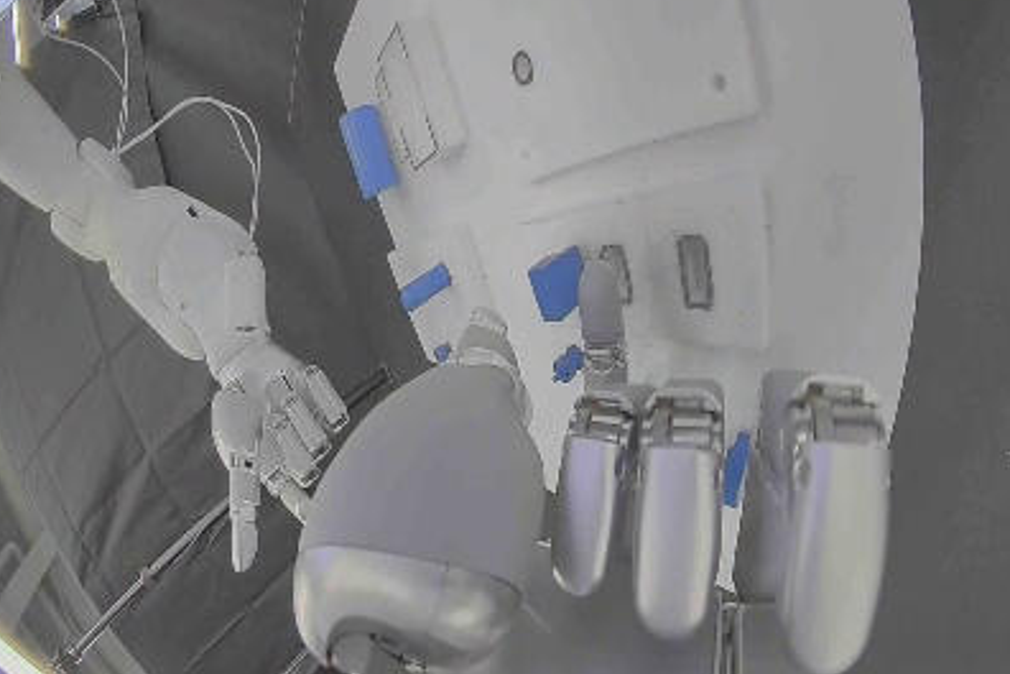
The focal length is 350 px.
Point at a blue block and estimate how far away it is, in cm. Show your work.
Pixel: (365, 144)
Endpoints: (356, 111), (382, 190)
Size in the image = √((382 − 356)² + (190 − 111)²) = 83 px
True size ≈ 5.9 cm
Depth = focal length × true size / size in the image = 350 × 5.9 / 83 = 24.9 cm
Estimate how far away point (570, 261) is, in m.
0.154
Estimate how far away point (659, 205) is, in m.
0.116
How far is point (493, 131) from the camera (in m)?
0.167
